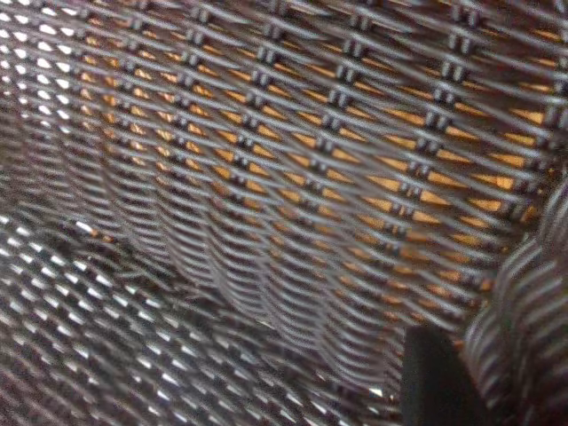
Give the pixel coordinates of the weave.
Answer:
(266, 178)

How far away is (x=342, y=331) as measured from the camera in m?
0.192
